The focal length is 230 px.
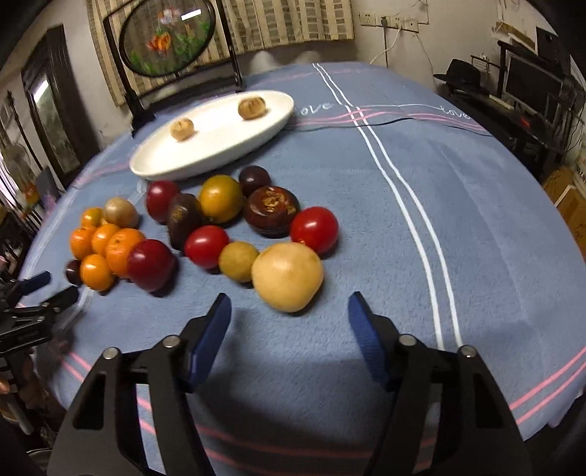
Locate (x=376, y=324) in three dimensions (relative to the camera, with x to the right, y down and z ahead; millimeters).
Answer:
(35, 35, 83)

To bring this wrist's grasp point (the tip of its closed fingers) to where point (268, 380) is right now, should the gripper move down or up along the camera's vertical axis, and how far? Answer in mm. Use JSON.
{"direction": "down", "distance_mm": 36}

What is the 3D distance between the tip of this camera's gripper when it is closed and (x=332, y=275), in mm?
30

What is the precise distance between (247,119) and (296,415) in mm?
366

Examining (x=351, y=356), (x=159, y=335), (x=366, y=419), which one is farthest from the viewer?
(x=159, y=335)

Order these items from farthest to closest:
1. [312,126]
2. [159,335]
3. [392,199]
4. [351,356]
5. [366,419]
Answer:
[312,126] > [392,199] > [159,335] > [351,356] > [366,419]

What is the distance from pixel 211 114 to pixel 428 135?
359 millimetres

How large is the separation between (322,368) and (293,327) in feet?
0.094

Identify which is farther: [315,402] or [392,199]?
[392,199]

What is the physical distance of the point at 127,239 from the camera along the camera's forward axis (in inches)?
6.01

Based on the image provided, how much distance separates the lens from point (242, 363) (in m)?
0.108

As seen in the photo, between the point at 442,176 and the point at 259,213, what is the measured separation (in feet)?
0.569

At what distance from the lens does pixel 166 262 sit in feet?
0.464

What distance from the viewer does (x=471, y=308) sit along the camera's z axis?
100mm

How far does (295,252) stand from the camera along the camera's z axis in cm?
11.4

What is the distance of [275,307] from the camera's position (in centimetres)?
11.5

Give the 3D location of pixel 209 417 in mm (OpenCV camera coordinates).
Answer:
(-42, 94, 85)

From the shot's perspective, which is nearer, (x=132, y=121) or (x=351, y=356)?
(x=351, y=356)

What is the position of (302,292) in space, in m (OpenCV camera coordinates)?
(0.006, 0.026, 0.110)

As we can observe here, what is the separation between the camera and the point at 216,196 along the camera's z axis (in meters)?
0.161

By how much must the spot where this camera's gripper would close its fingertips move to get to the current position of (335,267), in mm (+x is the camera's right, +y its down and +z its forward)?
(27, -19, 10)

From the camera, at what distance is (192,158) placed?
0.887ft

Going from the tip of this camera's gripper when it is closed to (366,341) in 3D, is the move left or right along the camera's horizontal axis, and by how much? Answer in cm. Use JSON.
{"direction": "right", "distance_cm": 3.1}

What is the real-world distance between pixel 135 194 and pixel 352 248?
0.944 feet

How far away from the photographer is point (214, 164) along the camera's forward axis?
0.217 meters

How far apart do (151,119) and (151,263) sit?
26.52 inches

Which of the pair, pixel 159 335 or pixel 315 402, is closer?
pixel 315 402
